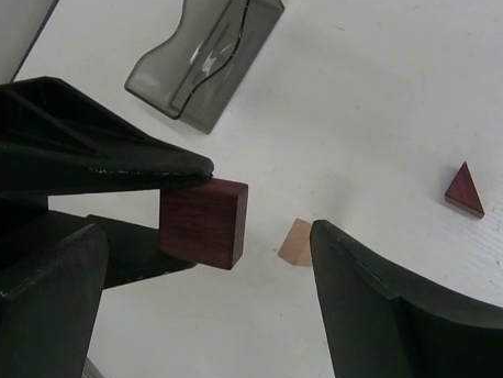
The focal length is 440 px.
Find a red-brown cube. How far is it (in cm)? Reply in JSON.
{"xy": [203, 224], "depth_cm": 15.6}
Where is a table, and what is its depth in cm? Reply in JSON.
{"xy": [398, 40], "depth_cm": 38.0}
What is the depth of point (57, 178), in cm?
13.5
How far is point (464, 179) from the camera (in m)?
0.31
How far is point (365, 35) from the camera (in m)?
0.39
